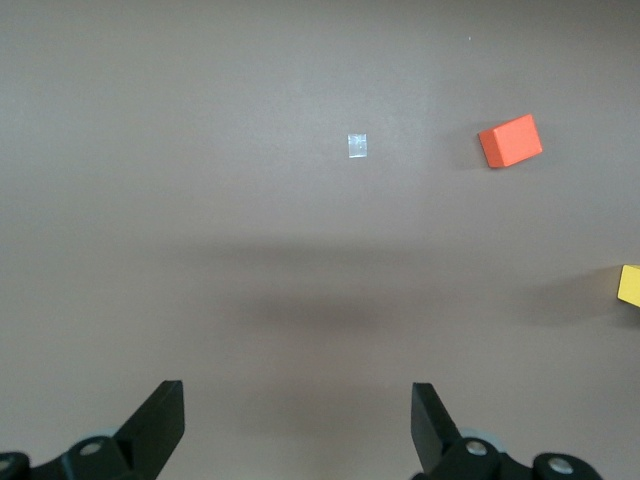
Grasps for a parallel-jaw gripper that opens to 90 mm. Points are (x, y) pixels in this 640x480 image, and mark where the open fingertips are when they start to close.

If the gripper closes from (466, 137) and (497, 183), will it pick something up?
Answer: No

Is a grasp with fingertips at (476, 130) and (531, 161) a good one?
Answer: Yes

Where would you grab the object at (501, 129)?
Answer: [[502, 107], [514, 174]]

